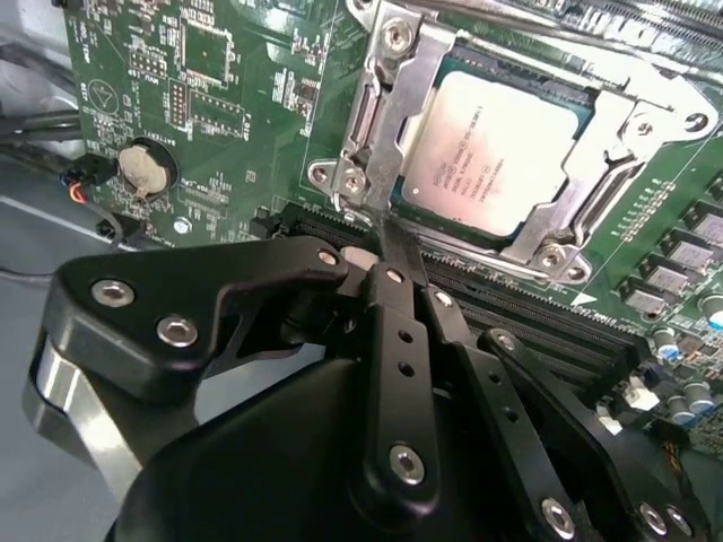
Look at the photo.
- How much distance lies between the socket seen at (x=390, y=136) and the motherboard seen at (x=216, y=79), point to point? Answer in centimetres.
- 6.2 cm.
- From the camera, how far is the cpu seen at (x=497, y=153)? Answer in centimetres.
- 13.0 cm.
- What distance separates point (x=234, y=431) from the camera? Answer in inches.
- 2.6 in.
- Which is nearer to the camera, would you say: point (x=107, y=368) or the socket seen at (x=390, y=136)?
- Point (x=107, y=368).
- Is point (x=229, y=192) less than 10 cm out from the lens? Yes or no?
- No.
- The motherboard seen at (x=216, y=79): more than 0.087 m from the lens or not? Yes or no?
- Yes.
